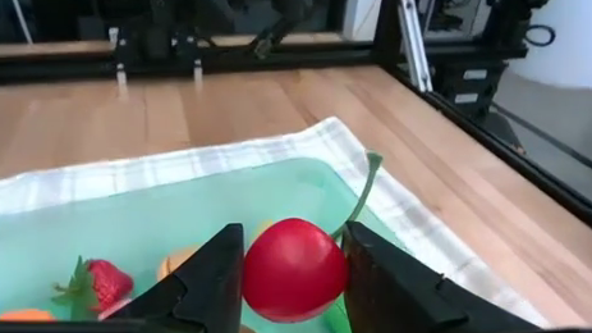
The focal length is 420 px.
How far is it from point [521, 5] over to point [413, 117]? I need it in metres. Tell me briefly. Around 0.359m.
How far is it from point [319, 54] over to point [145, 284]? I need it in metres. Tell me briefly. Around 0.499m.
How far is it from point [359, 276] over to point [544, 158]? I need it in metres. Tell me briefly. Around 2.431m.
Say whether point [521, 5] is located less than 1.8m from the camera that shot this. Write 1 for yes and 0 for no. 1
